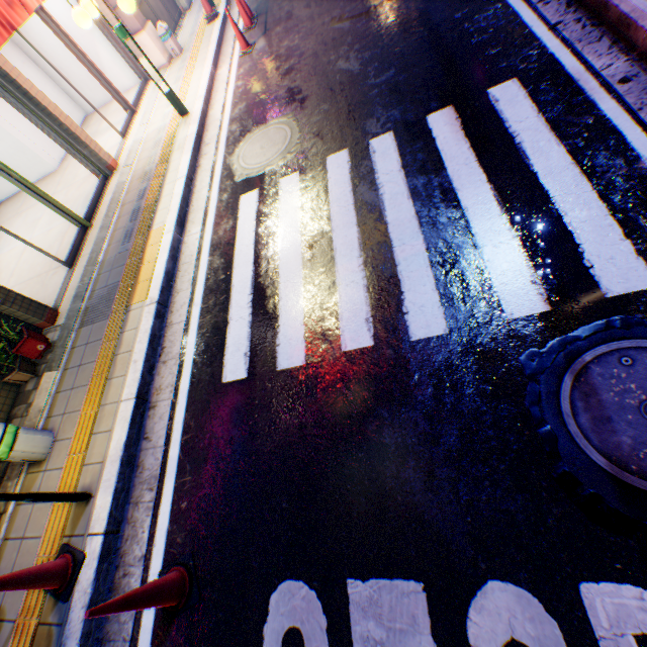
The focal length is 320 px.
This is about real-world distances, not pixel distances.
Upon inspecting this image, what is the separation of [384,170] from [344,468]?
3.61 meters

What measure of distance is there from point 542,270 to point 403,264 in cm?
125

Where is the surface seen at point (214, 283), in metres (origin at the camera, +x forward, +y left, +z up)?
(4.59, 1.54, 0.57)

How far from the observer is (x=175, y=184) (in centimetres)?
594

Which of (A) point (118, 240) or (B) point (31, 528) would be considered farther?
(A) point (118, 240)

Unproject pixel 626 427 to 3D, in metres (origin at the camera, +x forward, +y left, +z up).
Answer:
(2.20, -2.06, -0.70)

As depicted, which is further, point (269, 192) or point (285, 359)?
point (269, 192)

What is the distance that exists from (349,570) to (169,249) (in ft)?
15.7

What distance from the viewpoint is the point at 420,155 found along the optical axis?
4094 mm

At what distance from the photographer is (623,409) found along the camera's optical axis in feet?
7.36

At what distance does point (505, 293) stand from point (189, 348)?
3.68 m

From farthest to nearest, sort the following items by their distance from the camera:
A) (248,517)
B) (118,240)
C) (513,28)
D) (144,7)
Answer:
(144,7) > (118,240) > (513,28) > (248,517)

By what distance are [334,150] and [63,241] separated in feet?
19.9

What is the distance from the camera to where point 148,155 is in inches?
278

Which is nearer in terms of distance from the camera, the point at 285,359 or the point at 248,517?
the point at 248,517

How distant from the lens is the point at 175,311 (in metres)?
4.63

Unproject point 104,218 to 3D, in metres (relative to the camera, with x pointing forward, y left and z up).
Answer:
(6.39, 4.33, 2.07)

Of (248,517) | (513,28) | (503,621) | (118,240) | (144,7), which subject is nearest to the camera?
(503,621)

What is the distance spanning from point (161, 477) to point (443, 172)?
470 centimetres

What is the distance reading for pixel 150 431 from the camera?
3.84 metres

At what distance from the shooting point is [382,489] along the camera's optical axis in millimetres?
2615

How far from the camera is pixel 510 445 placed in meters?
2.41

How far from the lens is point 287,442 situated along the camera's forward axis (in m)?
3.11
